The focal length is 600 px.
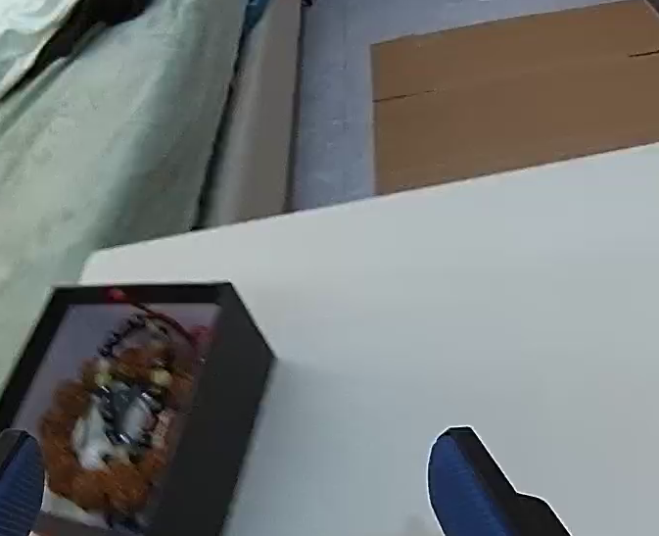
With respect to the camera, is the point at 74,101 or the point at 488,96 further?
the point at 488,96

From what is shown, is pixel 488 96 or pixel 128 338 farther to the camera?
pixel 488 96

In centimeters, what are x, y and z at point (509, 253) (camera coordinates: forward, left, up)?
(28.9, -8.9, 0.7)

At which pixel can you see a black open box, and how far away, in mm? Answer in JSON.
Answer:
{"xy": [239, 438], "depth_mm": 252}

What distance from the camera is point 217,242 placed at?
0.359m

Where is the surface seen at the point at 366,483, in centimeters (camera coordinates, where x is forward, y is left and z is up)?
(23.6, -1.7, -8.7)

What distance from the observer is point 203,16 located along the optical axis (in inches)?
28.06

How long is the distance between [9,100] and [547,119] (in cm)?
86.1

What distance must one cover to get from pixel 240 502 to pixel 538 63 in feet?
3.646

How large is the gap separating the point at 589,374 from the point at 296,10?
48.57 inches

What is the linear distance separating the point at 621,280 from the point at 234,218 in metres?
0.494

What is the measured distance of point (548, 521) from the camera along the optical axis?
3.36 inches

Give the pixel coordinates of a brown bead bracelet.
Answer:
(116, 488)

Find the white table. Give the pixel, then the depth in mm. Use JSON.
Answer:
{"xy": [566, 291], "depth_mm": 265}

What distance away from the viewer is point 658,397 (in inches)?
8.56

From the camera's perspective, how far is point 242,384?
0.256 m

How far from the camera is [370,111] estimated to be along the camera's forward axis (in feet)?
3.847

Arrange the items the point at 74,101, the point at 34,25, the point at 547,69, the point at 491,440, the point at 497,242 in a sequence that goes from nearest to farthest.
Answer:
the point at 491,440, the point at 497,242, the point at 74,101, the point at 34,25, the point at 547,69

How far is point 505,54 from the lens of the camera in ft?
3.830

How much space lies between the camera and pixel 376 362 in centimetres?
27.3
